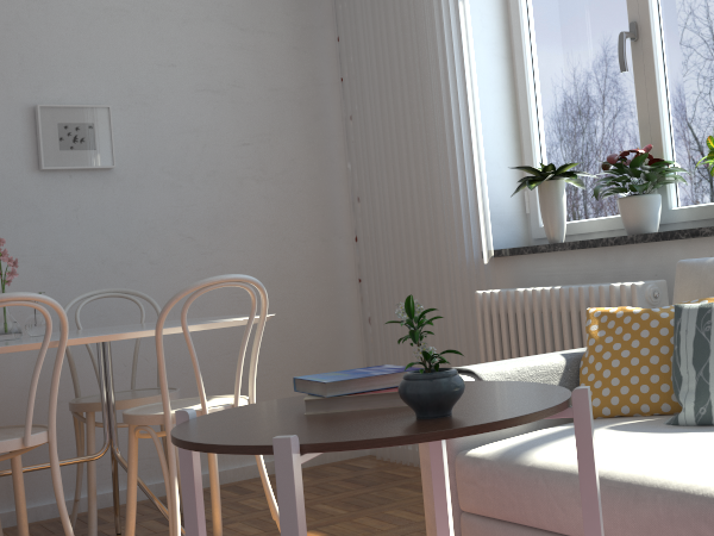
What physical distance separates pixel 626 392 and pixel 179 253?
264 cm

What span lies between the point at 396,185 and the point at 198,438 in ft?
10.8

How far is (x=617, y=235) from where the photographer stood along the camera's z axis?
13.0 ft

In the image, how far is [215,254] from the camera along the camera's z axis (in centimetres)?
489

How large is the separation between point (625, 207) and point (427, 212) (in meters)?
1.09

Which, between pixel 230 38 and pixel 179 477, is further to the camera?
pixel 230 38

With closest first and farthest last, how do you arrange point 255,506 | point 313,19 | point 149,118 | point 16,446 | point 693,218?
point 16,446 < point 693,218 < point 255,506 < point 149,118 < point 313,19

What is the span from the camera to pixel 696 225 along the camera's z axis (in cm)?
361

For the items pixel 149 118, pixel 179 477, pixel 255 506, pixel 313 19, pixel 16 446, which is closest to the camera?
pixel 16 446

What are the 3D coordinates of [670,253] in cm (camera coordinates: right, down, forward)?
(104, -5, 343)

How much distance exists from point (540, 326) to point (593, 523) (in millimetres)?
2205

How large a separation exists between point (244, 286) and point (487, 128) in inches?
59.6

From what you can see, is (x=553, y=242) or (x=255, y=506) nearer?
(x=553, y=242)

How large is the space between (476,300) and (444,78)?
3.16ft

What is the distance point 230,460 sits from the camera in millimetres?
4873

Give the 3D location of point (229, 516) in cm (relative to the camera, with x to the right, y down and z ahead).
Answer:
(-49, 96, 415)

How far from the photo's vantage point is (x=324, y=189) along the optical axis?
5186mm

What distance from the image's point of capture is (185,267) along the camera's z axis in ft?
15.8

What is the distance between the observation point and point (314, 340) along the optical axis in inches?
201

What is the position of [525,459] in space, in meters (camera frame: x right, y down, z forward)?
(0.38, 0.43, 2.40)

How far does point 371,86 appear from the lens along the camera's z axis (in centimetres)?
484

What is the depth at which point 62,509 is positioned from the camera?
3.11m

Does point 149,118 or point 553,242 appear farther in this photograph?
point 149,118
